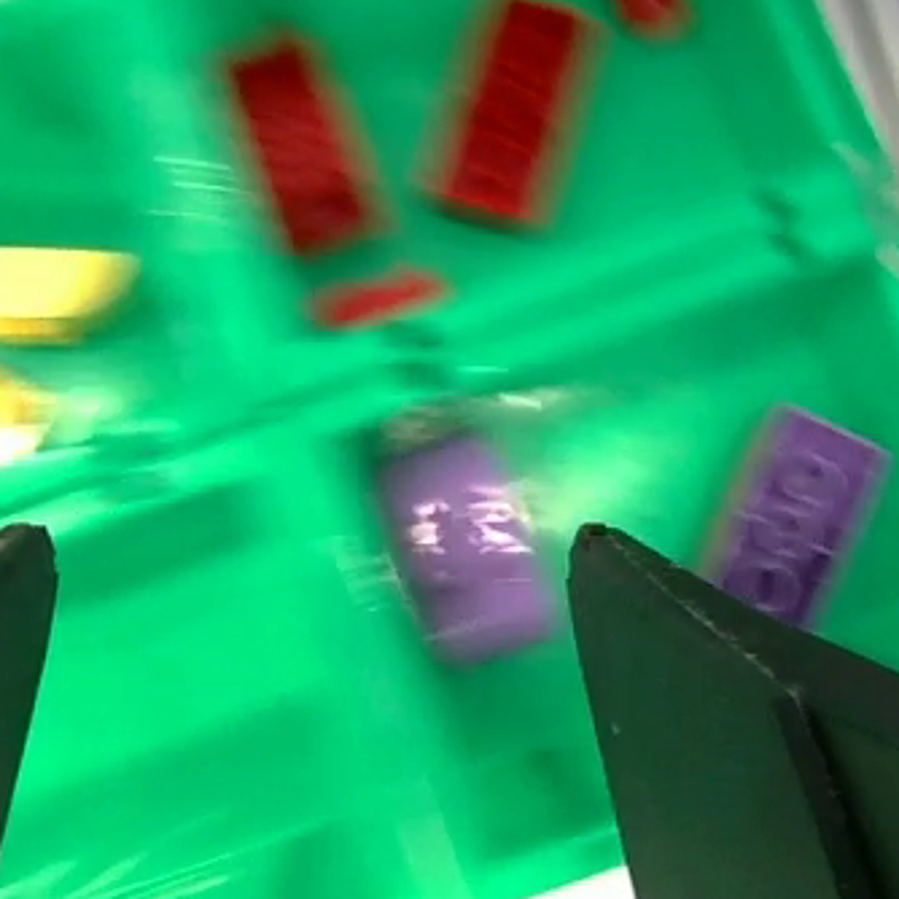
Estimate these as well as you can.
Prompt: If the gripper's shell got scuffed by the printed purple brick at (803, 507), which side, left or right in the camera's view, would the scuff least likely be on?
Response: left

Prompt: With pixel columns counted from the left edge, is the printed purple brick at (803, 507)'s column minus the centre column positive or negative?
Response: positive

